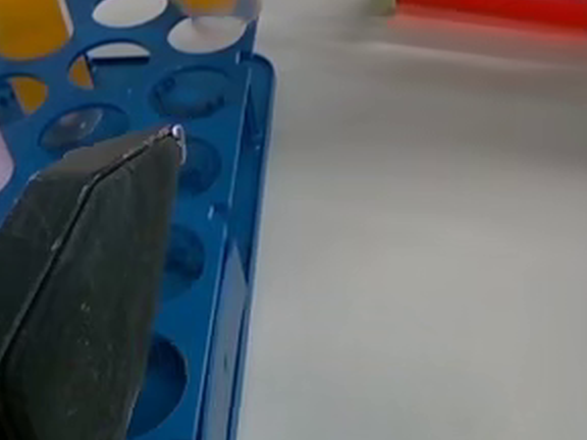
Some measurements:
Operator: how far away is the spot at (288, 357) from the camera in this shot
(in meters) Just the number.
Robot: 0.247
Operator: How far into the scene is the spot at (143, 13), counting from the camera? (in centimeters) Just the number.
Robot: 31.8
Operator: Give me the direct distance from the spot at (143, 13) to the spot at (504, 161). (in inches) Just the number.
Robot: 6.0
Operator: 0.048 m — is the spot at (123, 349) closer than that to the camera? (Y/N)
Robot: N
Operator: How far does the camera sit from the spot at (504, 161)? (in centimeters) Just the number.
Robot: 28.8
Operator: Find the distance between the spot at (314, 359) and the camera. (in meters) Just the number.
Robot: 0.246
